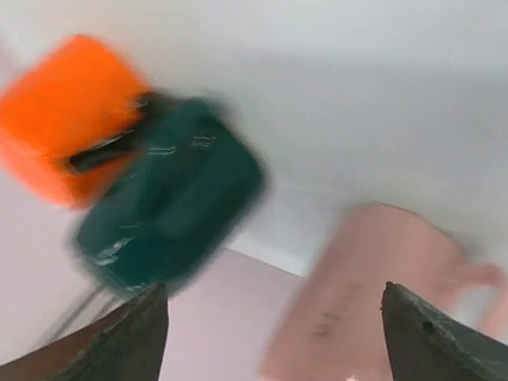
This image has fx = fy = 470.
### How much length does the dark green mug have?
roughly 11.0 centimeters

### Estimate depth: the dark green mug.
roughly 26.1 centimeters

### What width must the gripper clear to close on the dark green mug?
roughly 6.9 centimeters

